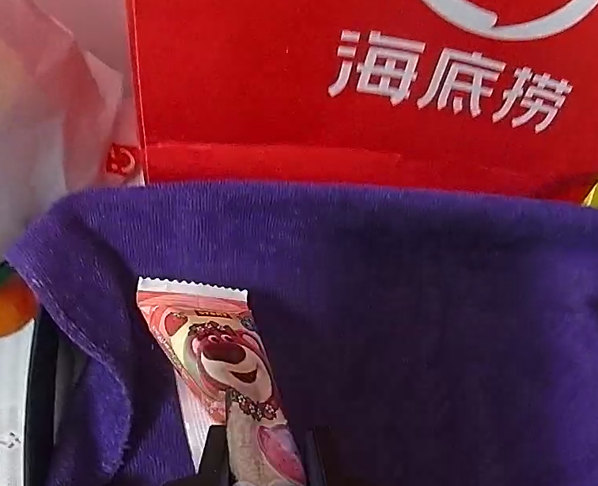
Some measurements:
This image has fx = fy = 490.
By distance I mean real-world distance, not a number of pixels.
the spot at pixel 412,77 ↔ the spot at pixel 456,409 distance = 13 centimeters
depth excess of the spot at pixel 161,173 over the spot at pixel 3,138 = 4 centimeters
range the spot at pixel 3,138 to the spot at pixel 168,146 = 6 centimeters
